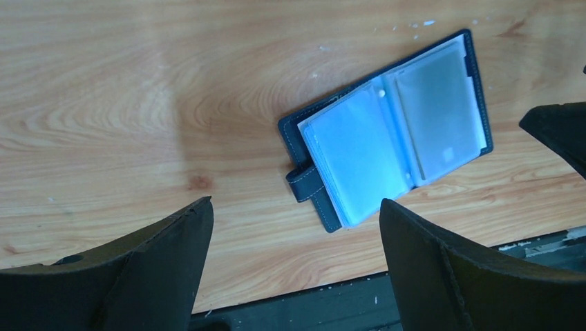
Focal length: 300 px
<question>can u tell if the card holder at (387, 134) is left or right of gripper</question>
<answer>right</answer>
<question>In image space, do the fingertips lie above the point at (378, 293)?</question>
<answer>yes</answer>
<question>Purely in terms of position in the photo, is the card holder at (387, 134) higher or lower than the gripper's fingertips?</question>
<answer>higher</answer>
